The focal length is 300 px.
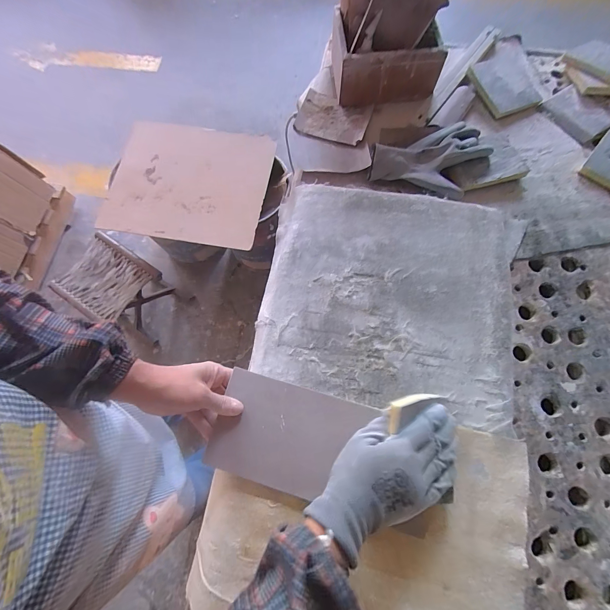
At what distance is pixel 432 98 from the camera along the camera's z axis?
56.7 cm

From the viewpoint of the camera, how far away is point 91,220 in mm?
1684

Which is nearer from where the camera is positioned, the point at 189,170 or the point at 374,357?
the point at 374,357

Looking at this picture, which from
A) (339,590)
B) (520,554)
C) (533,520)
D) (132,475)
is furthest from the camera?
(132,475)

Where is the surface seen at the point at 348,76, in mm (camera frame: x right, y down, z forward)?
(79, -415, 540)

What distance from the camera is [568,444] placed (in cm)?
40.7

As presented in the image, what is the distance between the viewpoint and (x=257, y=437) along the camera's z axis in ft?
1.227

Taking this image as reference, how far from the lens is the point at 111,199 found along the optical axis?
1.068 metres

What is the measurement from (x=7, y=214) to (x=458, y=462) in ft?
5.580

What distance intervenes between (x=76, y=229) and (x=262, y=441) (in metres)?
1.845

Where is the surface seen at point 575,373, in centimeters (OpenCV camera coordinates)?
(39.6, 10.0, 43.5)

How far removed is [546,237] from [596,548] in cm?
43.1

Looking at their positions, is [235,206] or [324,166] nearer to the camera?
[324,166]

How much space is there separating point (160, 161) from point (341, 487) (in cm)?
132.3

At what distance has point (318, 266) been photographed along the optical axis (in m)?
0.448

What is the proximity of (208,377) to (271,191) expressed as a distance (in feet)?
2.873

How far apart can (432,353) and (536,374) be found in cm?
17.0

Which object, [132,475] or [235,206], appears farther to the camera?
[235,206]

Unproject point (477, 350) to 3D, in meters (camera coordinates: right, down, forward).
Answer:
(0.233, 0.061, 0.402)

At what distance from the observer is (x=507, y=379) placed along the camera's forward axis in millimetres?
389

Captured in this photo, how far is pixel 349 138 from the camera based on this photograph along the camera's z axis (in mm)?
567

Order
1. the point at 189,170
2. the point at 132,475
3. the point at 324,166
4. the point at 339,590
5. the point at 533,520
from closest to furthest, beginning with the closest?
the point at 339,590 → the point at 533,520 → the point at 132,475 → the point at 324,166 → the point at 189,170

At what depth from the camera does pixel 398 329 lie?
41.6 cm
